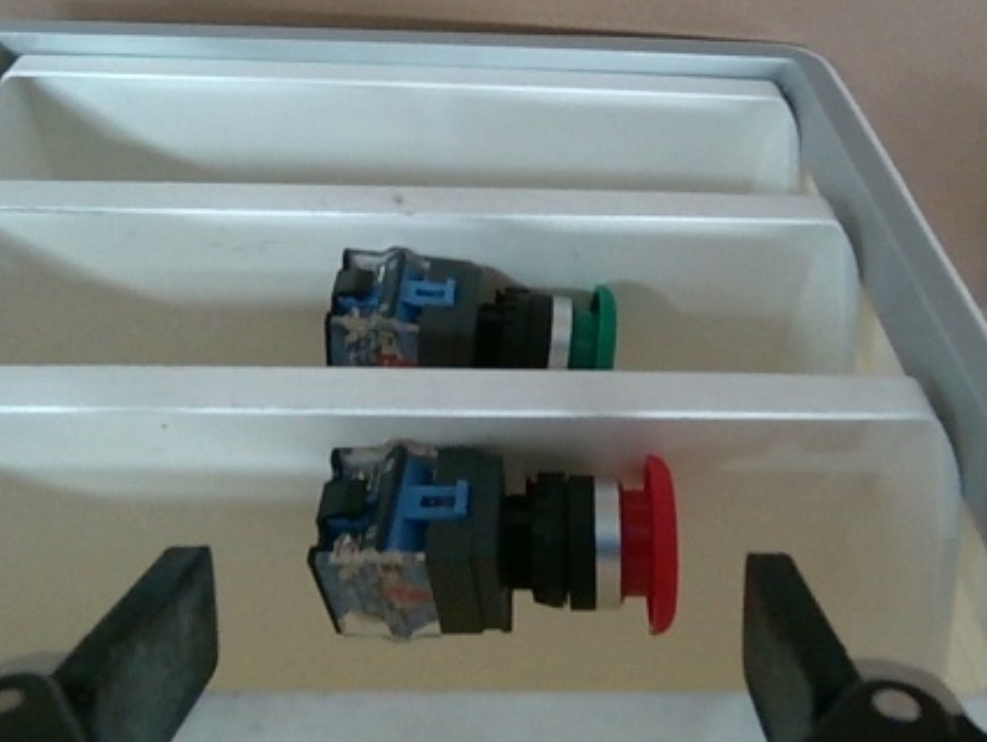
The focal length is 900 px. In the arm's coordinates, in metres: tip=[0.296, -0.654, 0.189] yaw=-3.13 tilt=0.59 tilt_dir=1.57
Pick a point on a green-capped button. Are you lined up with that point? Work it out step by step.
Green-capped button: pixel (476, 328)
Going straight down, the gripper lands at: (488, 437)
Gap right in the picture ≈ -0.005 m
Gap up in the picture ≈ -0.012 m (measured parallel to the ground, though from here the point appears above the landing spot)
Picture right, in the arm's axes = (cos(yaw), sin(yaw)) = (cos(-3.13), sin(-3.13)) = (-1.000, -0.012)
Picture up, in the arm's axes = (-sin(yaw), cos(yaw)) = (0.012, -1.000)
Move = gap right × picture right + gap up × picture up = -0.005 × (-1.000, -0.012) + (-0.012) × (0.012, -1.000) = (0.005, 0.012) m
Goal = tip + move = (0.296, -0.654) + (0.005, 0.012) = (0.301, -0.642) m
Length of the move = √(0.005² + 0.012²) = 0.013 m
Lined up (within 0.02 m)? 0.013 < 0.02, so yes
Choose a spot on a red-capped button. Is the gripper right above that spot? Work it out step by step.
Red-capped button: pixel (496, 539)
Going straight down, the gripper lands at: (488, 437)
Gap right in the picture ≈ 0.003 m
Gap up in the picture ≈ -0.012 m
Picture right, in the arm's axes = (cos(yaw), sin(yaw)) = (cos(-3.13), sin(-3.13)) = (-1.000, -0.012)
Picture up, in the arm's axes = (-sin(yaw), cos(yaw)) = (0.012, -1.000)
Move = gap right × picture right + gap up × picture up = 0.003 × (-1.000, -0.012) + (-0.012) × (0.012, -1.000) = (-0.003, 0.012) m
Goal = tip + move = (0.296, -0.654) + (-0.003, 0.012) = (0.293, -0.642) m
Length of the move = √((-0.003)² + 0.012²) = 0.012 m
Lined up (within 0.02 m)? 0.012 < 0.02, so yes
